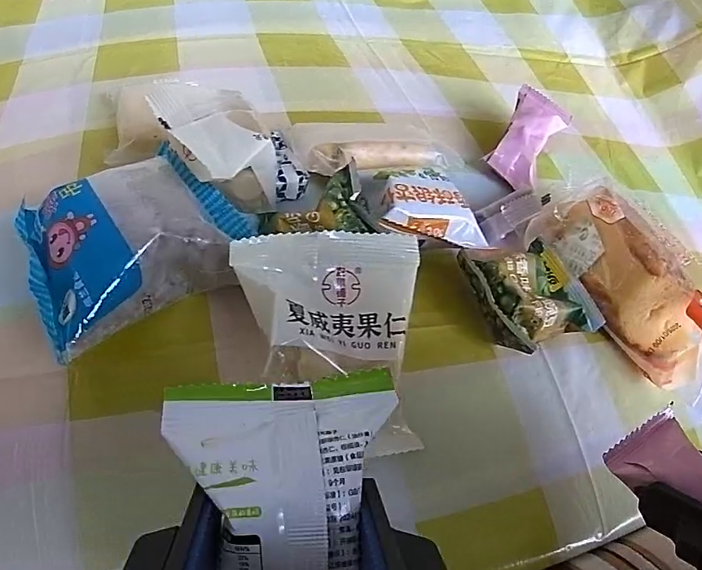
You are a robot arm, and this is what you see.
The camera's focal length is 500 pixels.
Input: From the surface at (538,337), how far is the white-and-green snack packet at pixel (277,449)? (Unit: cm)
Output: It comes to 14.3 cm.
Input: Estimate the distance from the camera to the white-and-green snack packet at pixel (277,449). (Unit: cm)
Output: Looks like 10.5 cm.
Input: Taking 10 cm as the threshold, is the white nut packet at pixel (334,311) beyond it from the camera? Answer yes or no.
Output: Yes
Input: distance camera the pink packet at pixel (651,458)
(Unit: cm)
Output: It's about 14.7 cm away.
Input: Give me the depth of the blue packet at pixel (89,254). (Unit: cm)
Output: The blue packet at pixel (89,254) sits about 14.7 cm away.
